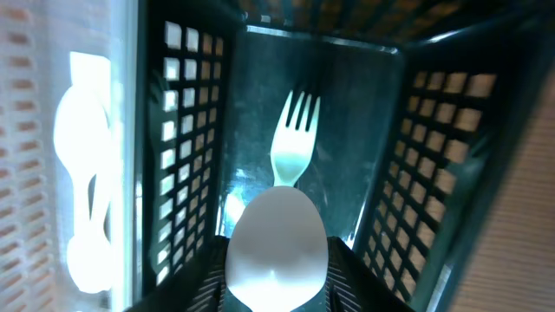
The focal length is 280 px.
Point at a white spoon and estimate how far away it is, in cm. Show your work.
Position in the image: (276, 260)
Edges: (228, 249), (327, 249)
Size in pixels = 327 - 228 = 99 px
Physical size ≈ 3.2 cm
Depth = focal length × physical size / size in pixels = 280 × 3.2 / 99 = 9.1 cm
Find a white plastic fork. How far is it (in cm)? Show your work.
Position in the image: (293, 141)
Edges: (274, 135), (314, 144)
Size in pixels = √((314 - 274)² + (144 - 135)²) = 41 px
Physical size ≈ 2.6 cm
Depth = focal length × physical size / size in pixels = 280 × 2.6 / 41 = 17.8 cm
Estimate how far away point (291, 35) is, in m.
0.16
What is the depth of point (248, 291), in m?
0.09
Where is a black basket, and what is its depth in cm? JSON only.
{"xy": [457, 53], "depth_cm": 11.4}
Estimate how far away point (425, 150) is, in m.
0.12
